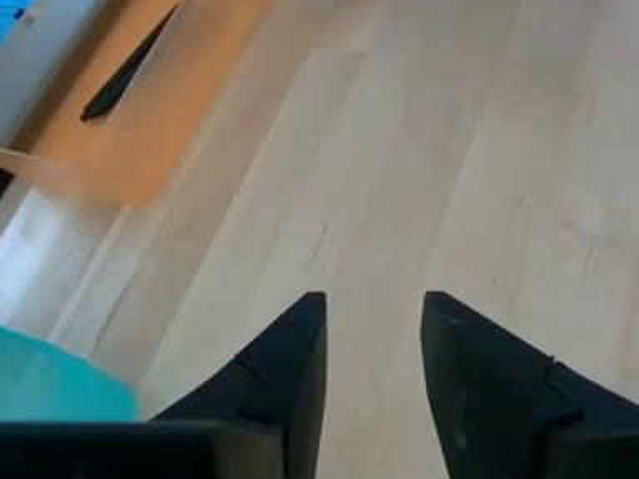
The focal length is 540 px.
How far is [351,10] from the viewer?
40.2 cm

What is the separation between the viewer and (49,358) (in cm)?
35.1

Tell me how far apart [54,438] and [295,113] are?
35.4cm

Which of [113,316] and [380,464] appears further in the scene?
[113,316]

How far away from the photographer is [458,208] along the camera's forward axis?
0.29 m

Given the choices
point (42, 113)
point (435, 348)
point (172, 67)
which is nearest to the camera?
point (435, 348)

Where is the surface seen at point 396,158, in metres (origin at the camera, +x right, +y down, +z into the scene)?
(0.047, -0.049, 0.324)

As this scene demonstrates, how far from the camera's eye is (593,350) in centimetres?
23.7

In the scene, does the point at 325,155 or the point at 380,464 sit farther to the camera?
the point at 325,155

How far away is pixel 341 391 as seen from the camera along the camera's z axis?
10.72 inches

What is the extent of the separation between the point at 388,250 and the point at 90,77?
353 mm

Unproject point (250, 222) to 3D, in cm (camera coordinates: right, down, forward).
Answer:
(-4.4, -1.1, 34.6)

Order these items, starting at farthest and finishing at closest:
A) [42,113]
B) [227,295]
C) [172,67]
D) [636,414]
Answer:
[42,113] > [172,67] > [227,295] > [636,414]

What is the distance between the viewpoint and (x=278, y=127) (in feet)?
1.23

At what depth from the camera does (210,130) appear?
0.40m

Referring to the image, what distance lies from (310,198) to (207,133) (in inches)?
4.49

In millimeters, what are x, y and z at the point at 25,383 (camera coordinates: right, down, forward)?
(-191, 94, 352)

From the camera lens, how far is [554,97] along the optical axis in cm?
30.2

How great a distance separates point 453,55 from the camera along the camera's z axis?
0.34 m

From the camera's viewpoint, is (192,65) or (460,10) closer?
(460,10)

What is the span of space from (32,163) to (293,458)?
36.2cm

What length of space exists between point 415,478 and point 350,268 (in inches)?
4.42

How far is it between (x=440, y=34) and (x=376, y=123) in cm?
7.9
